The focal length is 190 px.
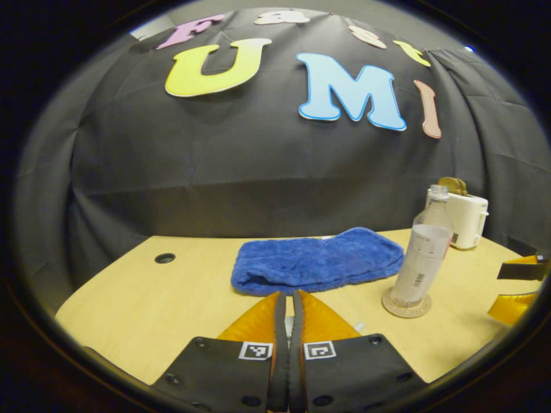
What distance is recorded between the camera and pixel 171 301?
239mm

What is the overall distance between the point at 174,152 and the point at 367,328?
2.052ft

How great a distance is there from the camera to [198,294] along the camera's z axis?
273mm

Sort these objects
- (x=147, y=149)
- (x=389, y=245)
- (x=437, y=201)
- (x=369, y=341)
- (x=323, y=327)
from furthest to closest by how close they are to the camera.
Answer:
(x=147, y=149) → (x=389, y=245) → (x=437, y=201) → (x=323, y=327) → (x=369, y=341)

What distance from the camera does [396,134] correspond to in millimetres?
463

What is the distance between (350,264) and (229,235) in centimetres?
36.9

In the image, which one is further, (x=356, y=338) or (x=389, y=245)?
(x=389, y=245)

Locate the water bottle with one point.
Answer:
[425, 258]

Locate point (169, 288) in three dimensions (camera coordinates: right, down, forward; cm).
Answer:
(-20.8, 17.5, 27.7)

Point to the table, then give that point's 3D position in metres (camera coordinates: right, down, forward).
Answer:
[148,304], at (-0.223, 0.187, 0.216)

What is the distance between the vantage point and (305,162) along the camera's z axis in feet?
1.623

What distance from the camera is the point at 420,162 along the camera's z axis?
472 millimetres

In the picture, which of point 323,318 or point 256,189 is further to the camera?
point 256,189

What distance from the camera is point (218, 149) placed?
0.474 metres

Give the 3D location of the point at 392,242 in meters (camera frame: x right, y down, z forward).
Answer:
(0.257, 0.090, 0.337)

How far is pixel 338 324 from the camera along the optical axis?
0.082 m

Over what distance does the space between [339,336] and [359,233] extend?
420mm

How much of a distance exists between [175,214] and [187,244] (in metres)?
0.111

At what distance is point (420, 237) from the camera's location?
6.84 inches
